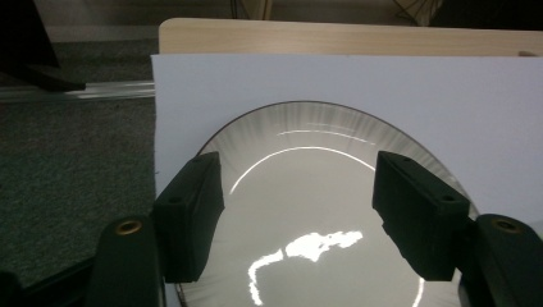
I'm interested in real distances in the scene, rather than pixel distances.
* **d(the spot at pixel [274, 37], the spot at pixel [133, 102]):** 91.3 centimetres
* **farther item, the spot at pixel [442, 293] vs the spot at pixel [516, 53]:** the spot at pixel [516, 53]
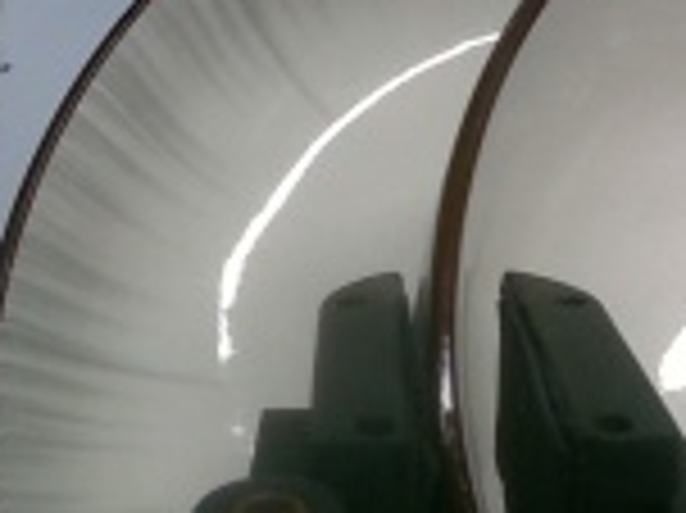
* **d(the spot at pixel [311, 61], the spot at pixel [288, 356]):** 4.5 centimetres
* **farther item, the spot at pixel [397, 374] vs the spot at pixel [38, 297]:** the spot at pixel [38, 297]
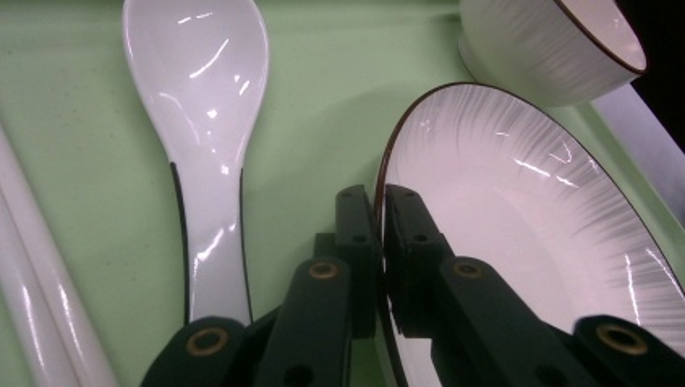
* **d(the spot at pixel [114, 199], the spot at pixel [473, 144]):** 15.0 centimetres
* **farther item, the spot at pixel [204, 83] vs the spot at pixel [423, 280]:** the spot at pixel [204, 83]
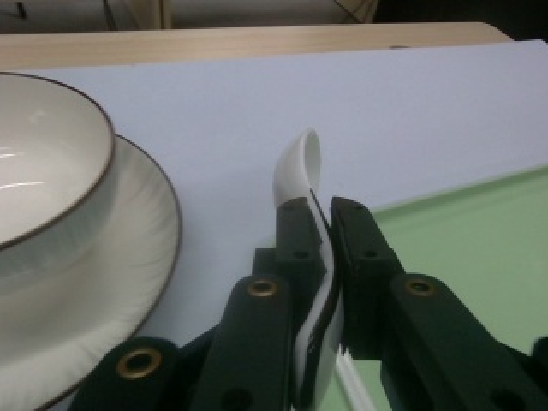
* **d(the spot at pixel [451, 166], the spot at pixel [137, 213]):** 26.0 centimetres
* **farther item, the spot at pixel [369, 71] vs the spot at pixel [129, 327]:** the spot at pixel [369, 71]
